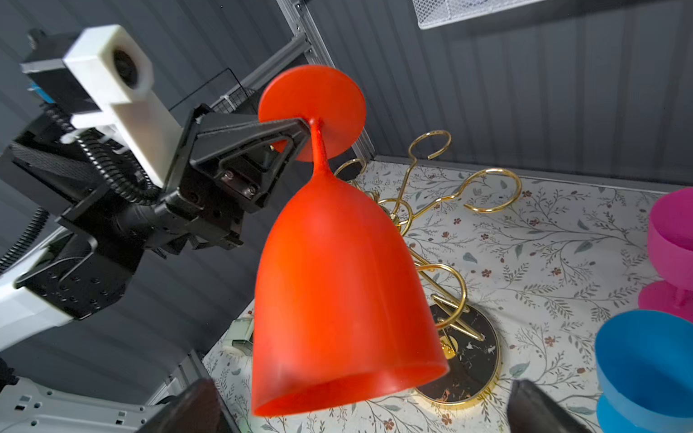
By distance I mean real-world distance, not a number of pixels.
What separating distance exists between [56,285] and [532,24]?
0.68 meters

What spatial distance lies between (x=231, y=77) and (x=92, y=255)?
0.58 metres

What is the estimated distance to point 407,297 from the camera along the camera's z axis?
111 millimetres

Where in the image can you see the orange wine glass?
(335,287)

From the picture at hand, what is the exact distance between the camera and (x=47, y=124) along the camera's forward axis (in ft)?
0.74

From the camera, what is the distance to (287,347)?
0.341ft

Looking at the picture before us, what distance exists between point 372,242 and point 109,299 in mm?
299

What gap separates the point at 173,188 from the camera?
0.21m

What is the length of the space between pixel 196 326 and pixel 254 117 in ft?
2.43

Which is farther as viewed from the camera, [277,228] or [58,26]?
[58,26]

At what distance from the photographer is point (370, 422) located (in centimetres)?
46.9

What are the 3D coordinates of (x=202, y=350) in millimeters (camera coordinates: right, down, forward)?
(-377, 332, 821)

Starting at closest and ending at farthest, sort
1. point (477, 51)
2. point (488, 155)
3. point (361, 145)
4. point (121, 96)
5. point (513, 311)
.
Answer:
1. point (121, 96)
2. point (513, 311)
3. point (477, 51)
4. point (488, 155)
5. point (361, 145)

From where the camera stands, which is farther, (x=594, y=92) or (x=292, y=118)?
(x=594, y=92)

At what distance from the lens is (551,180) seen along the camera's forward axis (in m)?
0.60

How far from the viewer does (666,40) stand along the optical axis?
15.25 inches

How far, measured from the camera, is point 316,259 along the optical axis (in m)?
0.12

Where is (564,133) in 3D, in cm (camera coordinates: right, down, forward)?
(41.9, -14.9, 56.2)
